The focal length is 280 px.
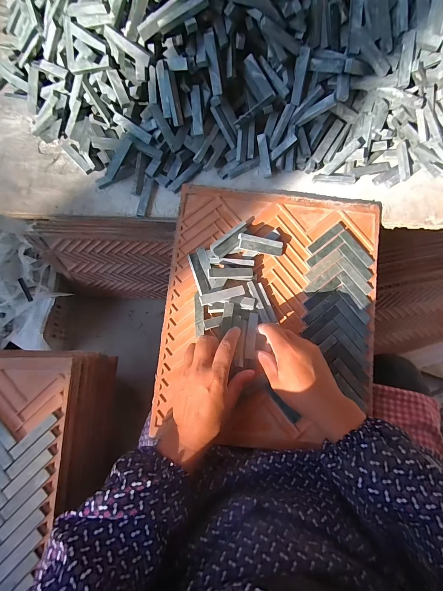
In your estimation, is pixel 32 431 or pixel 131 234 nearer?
pixel 32 431

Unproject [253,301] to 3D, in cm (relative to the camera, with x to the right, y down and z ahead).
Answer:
(4.3, 0.8, 38.3)

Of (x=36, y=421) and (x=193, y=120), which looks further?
(x=193, y=120)

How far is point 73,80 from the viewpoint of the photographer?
1.282ft

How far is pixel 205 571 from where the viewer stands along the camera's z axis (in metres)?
0.28

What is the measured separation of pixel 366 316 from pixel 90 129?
472 mm

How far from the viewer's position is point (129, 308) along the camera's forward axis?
857mm

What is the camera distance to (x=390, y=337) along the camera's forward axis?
0.72 meters

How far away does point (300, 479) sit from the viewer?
0.34 metres

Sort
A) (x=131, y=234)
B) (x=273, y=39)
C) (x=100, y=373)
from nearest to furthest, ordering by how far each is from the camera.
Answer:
(x=273, y=39), (x=100, y=373), (x=131, y=234)

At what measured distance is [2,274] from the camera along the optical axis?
623mm

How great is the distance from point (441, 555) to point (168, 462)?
9.84 inches

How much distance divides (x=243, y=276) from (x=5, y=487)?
1.243 feet

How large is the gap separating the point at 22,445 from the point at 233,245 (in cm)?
36.3

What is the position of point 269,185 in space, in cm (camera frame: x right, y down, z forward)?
(7.4, -16.9, 43.3)

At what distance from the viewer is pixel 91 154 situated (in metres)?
0.41

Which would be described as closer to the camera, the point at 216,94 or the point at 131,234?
the point at 216,94

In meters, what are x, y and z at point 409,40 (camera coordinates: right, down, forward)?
(0.226, -0.306, 0.339)

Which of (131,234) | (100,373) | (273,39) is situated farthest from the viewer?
(131,234)

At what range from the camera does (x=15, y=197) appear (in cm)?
40.4

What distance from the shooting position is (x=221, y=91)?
1.202ft

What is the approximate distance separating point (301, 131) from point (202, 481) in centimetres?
48.5

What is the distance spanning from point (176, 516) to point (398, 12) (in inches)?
23.93
